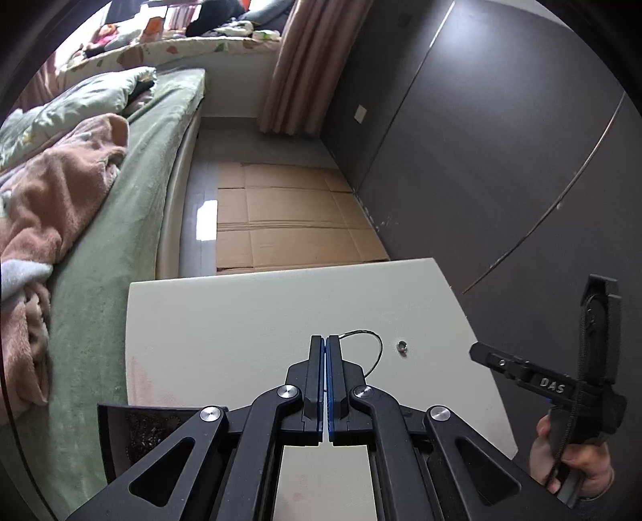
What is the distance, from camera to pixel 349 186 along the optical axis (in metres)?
1.272

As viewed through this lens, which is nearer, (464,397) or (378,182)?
(464,397)

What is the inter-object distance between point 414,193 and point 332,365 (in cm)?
90.0

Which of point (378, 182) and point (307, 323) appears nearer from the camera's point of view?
point (307, 323)

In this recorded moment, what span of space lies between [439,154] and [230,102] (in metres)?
1.270

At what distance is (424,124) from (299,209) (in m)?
0.635

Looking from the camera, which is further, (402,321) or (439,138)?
(439,138)

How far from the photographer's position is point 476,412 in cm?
24.4

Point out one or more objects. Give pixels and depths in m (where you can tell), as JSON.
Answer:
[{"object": "black open jewelry box", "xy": [145, 433]}, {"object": "white table", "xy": [241, 321], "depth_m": 0.238}, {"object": "thin wire hoop bangle", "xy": [371, 349]}, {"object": "small silver ring", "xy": [401, 346]}, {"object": "dark wall", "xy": [502, 140], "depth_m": 0.479}]

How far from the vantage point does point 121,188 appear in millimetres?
282

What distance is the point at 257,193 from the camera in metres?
1.030

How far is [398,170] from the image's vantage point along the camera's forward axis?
0.912 metres

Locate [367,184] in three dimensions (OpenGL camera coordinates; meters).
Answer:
(0.215, 0.460, -1.127)

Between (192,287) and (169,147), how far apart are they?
0.437m

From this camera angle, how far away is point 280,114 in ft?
3.982

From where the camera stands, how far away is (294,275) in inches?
11.44

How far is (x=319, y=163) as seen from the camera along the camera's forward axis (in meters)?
1.333

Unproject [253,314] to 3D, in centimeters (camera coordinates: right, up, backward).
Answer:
(-7.2, -3.7, -24.7)
